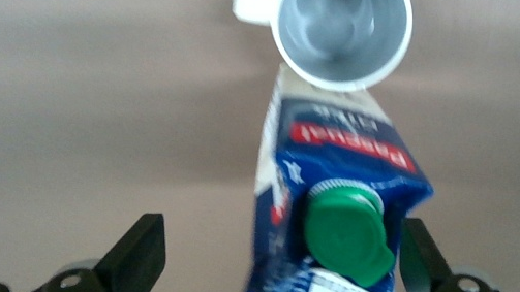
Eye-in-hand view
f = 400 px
Q1. If y counts upward from the bottom of the image, does max(y of the green cap at x=344, y=230, y of the cup) equal the y of the green cap at x=344, y=230?
A1. no

Q2. Would it be accurate to say the green cap at x=344, y=230 is farther from the camera than the cup?
A2. no

